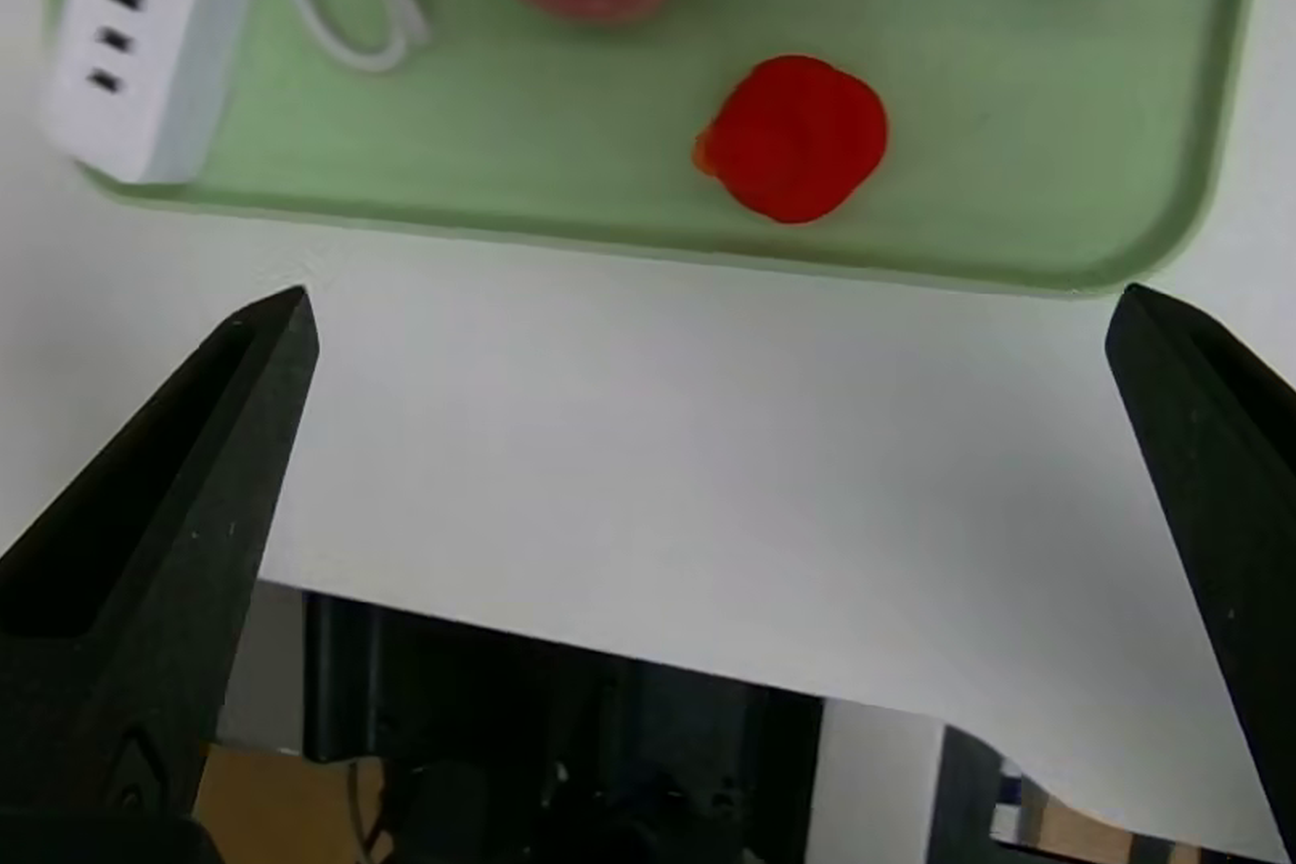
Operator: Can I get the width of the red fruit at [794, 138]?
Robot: Something like 4.4 cm.
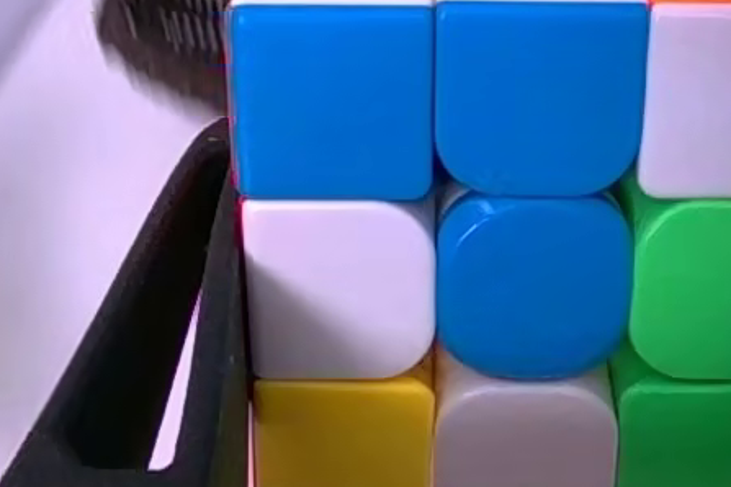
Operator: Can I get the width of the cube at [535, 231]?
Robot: Something like 2.1 cm.
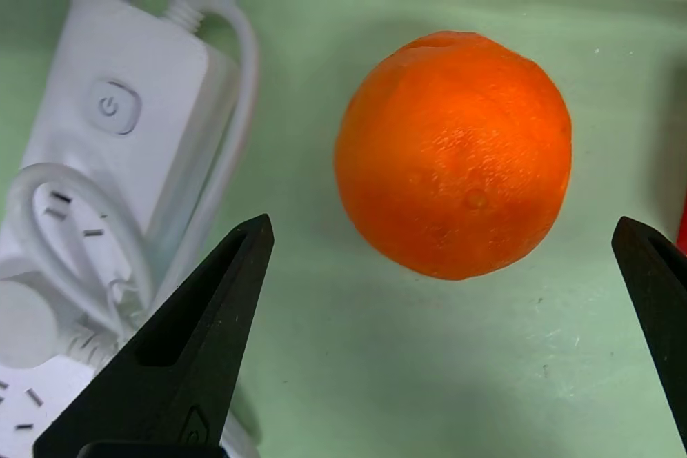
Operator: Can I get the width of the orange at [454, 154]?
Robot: Something like 7.1 cm.
